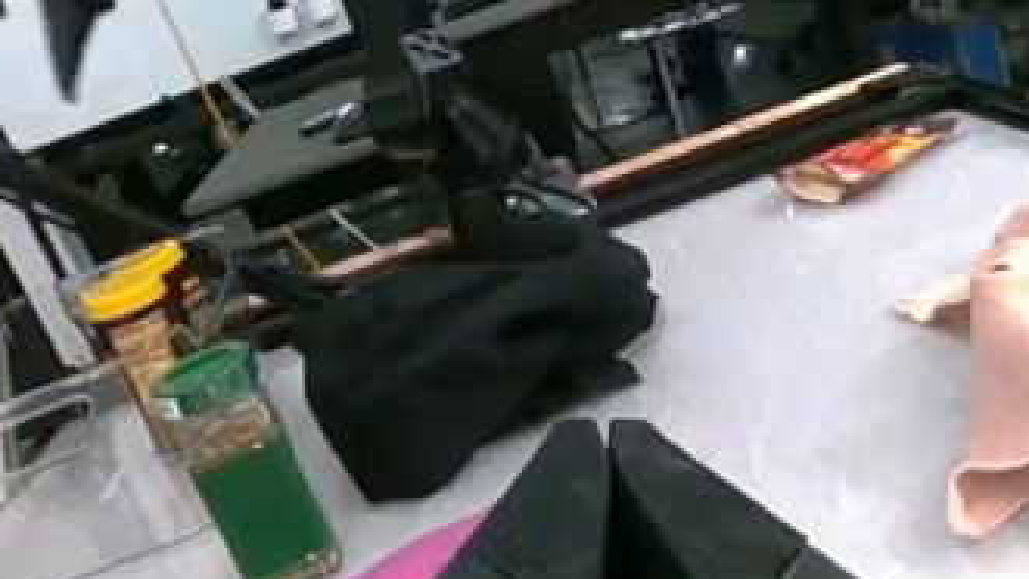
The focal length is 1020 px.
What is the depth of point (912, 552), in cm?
34.4
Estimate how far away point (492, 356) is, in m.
0.49
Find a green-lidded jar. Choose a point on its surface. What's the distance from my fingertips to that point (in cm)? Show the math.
Where the fingertips would meet: at (611, 466), depth ≈ 10.9 cm
Green-lidded jar: at (209, 396), depth ≈ 41.6 cm
Forward = object depth - fingertip depth = 41.6 - 10.9 = 30.7 cm
Right of the fingertips ≈ -13.5 cm
Down from the fingertips ≈ 2.4 cm
Distance = sqrt(forward^2 + right^2 + down^2) = sqrt(30.7^2 + (-13.5)^2 + 2.4^2) = 33.6 cm
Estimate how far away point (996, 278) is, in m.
0.38
